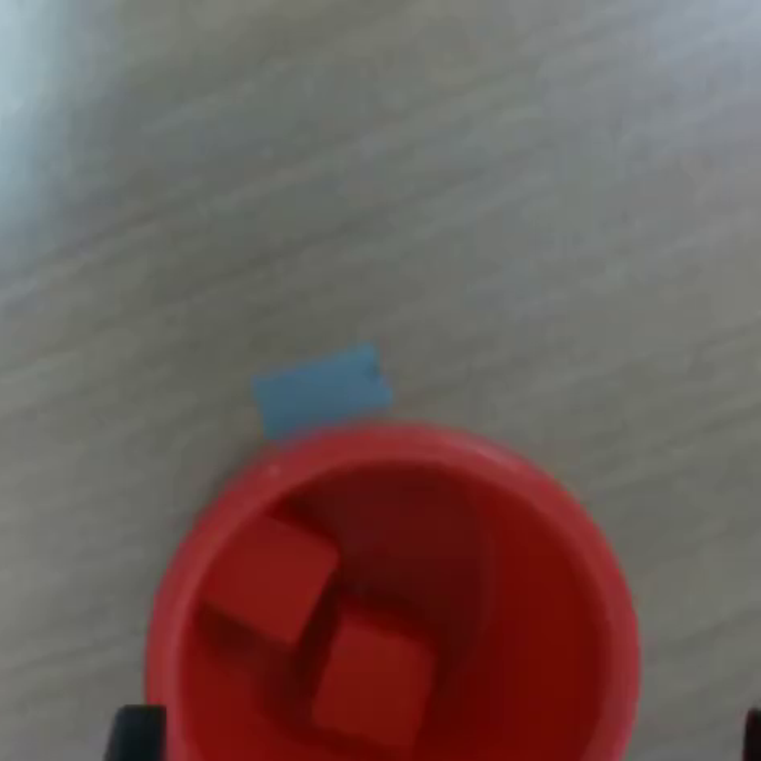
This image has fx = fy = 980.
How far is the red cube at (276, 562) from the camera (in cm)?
24.1
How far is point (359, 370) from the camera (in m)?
0.258
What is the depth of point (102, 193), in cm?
25.0
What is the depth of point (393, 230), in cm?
25.4
